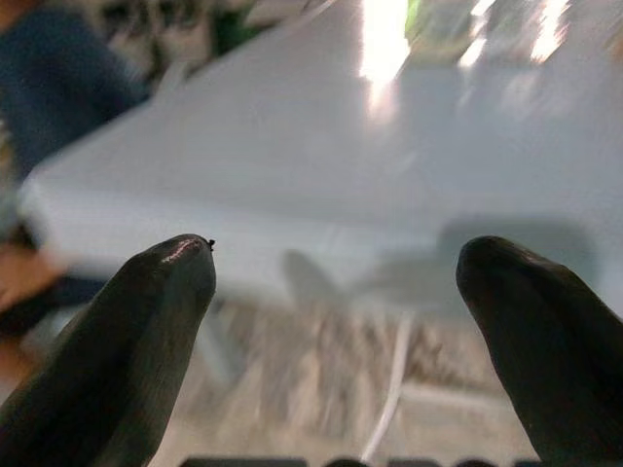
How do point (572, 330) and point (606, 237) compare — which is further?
point (606, 237)

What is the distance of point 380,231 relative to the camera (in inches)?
6.33

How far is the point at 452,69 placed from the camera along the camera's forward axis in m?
0.336

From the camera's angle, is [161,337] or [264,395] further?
[264,395]

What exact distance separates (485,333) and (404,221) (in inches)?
3.16

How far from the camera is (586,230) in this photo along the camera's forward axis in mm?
152

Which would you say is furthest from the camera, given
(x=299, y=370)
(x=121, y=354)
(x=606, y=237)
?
(x=299, y=370)

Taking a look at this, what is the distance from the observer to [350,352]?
94.2cm

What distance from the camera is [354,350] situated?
943mm

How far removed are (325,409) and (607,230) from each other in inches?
31.84

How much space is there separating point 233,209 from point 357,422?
785 mm

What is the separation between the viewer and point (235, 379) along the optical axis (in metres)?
0.910

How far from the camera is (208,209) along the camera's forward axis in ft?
0.588

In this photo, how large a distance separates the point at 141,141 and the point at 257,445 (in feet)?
2.482

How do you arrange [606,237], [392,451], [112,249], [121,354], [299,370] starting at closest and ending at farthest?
[121,354], [606,237], [112,249], [392,451], [299,370]

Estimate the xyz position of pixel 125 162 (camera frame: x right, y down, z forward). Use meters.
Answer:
(-0.106, -0.039, 0.223)

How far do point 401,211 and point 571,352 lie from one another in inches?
4.38

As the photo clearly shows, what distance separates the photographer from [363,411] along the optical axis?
2.776 feet

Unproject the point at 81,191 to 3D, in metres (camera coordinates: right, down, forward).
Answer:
(-0.117, -0.021, 0.200)

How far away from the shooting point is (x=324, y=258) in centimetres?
16.4

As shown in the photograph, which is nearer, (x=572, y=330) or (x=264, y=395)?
(x=572, y=330)

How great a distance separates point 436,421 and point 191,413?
529mm

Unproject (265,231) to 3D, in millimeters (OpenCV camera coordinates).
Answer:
(-20, 0, 166)
